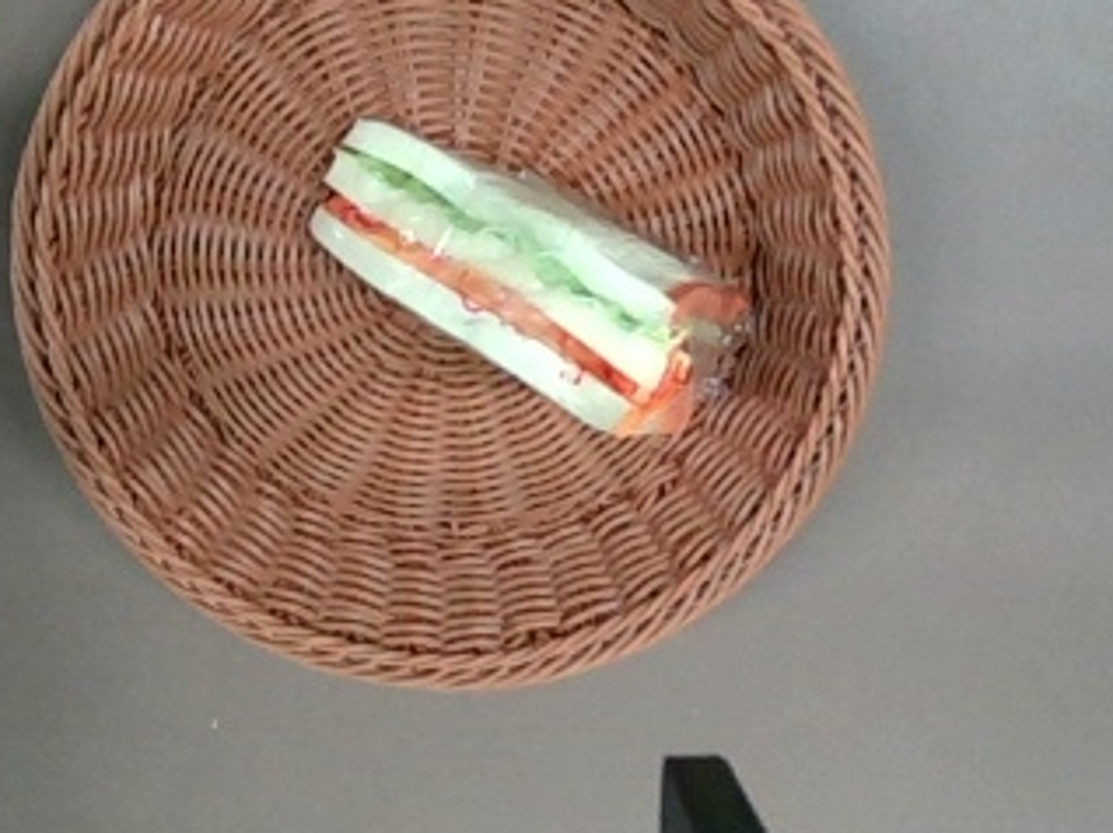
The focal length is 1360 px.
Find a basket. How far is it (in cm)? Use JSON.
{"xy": [211, 474], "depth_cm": 50.4}
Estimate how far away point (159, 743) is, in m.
0.57
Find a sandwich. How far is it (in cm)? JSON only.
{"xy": [523, 274], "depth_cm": 40.8}
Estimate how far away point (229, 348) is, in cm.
50.4
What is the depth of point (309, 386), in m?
0.51
